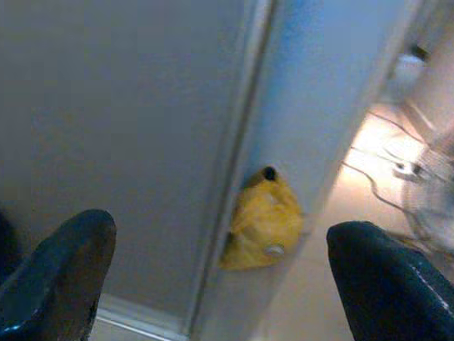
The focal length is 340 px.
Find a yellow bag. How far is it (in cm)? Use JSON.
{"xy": [267, 221], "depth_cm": 95.9}
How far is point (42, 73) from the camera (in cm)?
52.5
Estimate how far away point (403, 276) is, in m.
0.069
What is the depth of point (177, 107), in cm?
51.1
